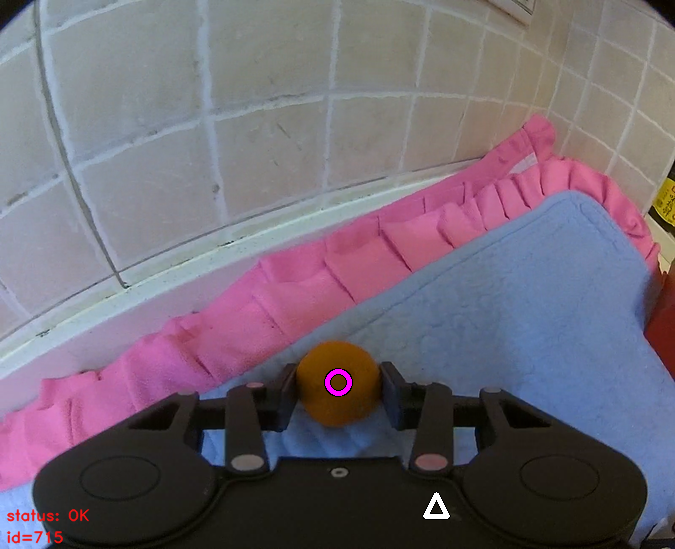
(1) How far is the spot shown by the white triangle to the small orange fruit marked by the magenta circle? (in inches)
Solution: 3.2 in
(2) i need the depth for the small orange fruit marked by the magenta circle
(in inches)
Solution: 5.0 in
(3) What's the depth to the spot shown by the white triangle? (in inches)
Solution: 1.9 in
